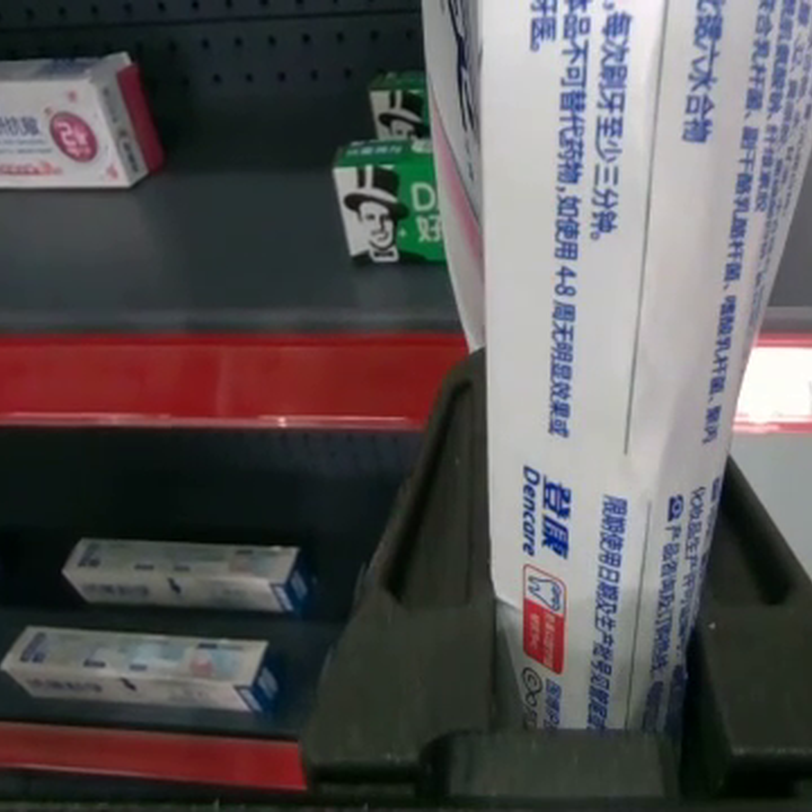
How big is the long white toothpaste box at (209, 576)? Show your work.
Physical size: about 23.2 cm
Edges: (64, 570), (307, 581)
Size in the image = sqrt((307 - 64)^2 + (581 - 570)^2) = 243 px
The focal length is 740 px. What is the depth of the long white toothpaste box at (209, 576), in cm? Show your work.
Distance from the camera = focal length * physical size / size in the image = 740 * 23.2 / 243 = 70.7 cm
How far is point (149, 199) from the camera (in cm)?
42.8
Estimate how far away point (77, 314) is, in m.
0.335
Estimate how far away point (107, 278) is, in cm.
36.0
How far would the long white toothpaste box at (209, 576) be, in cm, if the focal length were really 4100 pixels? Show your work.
Distance from the camera = focal length * physical size / size in the image = 4100 * 23.2 / 243 = 391.4 cm
